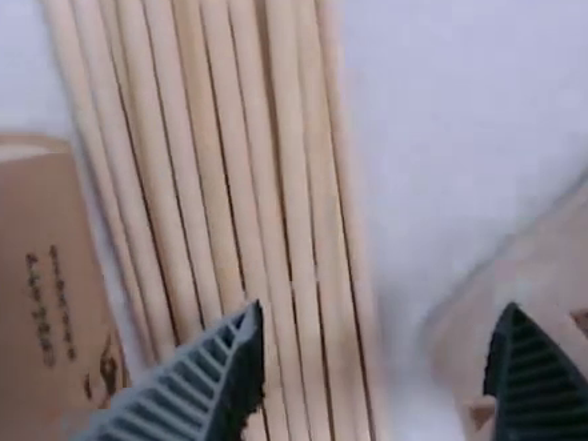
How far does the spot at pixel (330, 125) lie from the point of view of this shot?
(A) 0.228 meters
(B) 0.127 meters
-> B
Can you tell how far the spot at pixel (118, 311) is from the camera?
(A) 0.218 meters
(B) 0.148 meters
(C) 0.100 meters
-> B
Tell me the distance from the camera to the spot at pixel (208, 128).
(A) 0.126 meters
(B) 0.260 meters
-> A
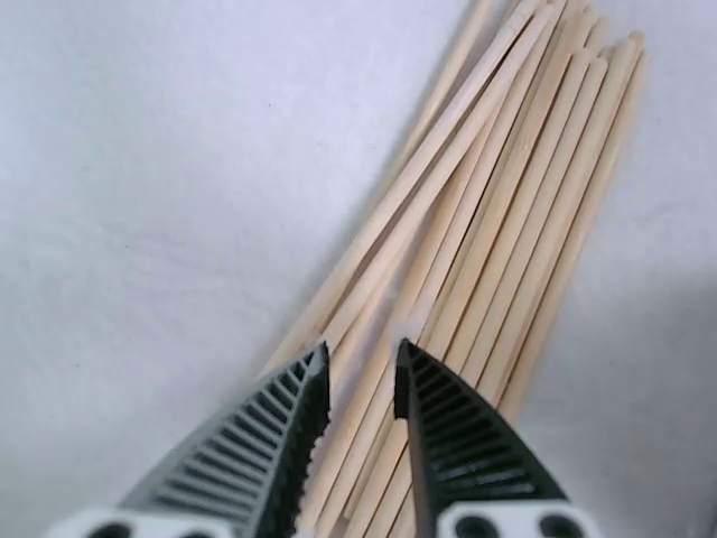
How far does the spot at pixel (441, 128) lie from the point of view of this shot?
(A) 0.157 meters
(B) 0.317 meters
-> A
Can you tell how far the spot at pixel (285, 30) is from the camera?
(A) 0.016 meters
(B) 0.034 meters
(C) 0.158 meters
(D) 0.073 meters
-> C
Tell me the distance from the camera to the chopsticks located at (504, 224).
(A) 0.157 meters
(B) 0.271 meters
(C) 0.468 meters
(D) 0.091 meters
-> A
